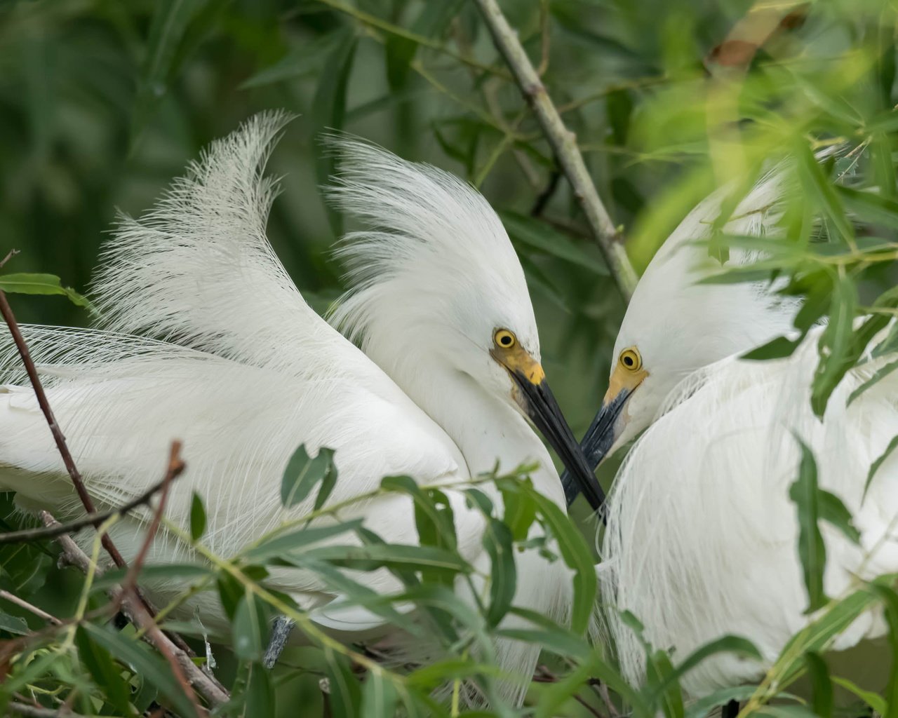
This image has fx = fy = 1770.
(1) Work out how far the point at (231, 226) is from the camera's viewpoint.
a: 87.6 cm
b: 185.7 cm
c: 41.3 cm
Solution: a
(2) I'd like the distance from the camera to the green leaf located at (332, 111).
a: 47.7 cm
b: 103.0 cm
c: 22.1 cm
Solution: b
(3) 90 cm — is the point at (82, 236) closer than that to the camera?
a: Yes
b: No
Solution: b
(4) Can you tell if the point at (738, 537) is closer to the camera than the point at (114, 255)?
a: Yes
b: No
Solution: a
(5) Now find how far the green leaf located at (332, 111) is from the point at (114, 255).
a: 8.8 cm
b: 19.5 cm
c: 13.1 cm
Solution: b
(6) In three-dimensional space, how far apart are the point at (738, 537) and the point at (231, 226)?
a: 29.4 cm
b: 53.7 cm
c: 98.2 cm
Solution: a
